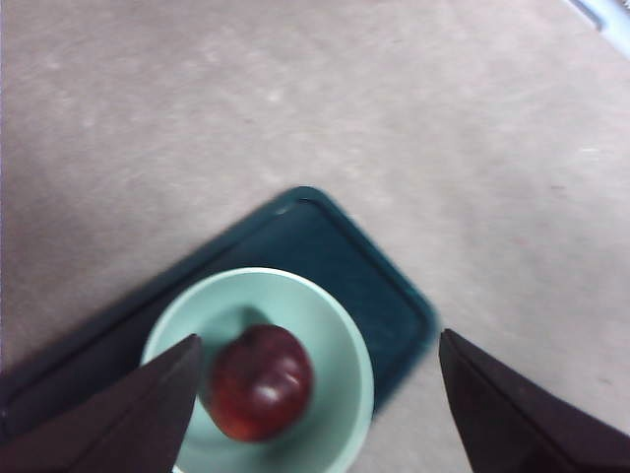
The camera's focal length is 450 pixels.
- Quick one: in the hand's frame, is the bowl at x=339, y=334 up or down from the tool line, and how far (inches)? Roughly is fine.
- Down: 3 inches
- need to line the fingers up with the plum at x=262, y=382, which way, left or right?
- Left
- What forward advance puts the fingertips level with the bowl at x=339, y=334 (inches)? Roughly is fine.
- 5 inches
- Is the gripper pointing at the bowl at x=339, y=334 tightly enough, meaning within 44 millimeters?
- Nope
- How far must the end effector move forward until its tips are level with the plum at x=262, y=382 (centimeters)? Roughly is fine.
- 10 centimeters
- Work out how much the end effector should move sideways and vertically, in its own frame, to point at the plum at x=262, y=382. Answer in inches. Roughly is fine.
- Left: 1 inch, down: 4 inches
